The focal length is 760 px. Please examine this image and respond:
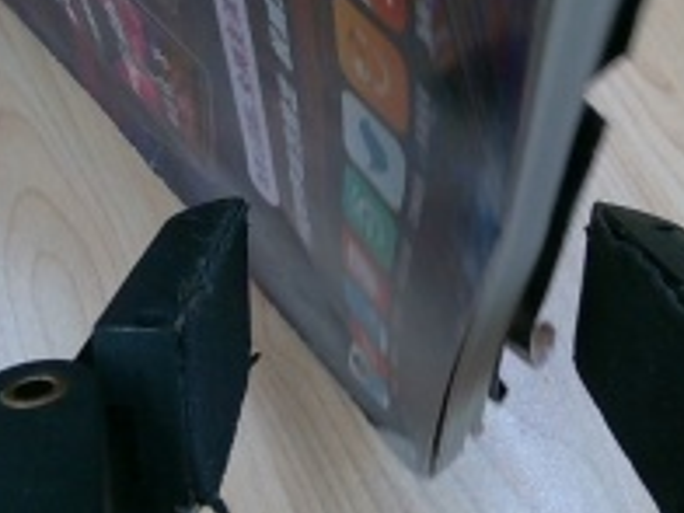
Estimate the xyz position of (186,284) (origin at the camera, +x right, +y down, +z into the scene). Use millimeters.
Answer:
(-15, 3, 75)

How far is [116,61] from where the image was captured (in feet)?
0.676

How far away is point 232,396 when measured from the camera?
0.279 feet

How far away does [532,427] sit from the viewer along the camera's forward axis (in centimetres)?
22.4

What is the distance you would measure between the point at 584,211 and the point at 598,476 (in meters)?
0.086

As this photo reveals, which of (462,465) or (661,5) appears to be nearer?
(462,465)

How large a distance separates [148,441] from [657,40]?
0.275m

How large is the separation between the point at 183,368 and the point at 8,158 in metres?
0.194

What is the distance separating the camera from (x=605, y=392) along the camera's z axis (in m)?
0.092

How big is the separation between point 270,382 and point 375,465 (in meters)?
0.038

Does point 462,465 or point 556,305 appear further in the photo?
point 556,305

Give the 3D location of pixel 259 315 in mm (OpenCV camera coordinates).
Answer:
(-24, 17, 226)

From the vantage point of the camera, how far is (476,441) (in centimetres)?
22.0

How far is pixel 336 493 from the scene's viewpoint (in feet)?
0.692

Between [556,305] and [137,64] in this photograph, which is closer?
[137,64]

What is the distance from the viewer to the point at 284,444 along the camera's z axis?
214 mm

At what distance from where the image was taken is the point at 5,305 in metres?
0.219

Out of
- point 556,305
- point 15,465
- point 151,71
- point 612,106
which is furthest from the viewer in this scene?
point 612,106

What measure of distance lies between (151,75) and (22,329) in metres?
0.083

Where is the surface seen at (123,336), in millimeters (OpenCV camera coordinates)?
(-19, 7, 67)

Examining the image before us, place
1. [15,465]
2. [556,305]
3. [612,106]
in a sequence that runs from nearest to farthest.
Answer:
[15,465] → [556,305] → [612,106]

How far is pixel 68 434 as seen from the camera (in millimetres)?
61

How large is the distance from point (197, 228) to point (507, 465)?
159 mm
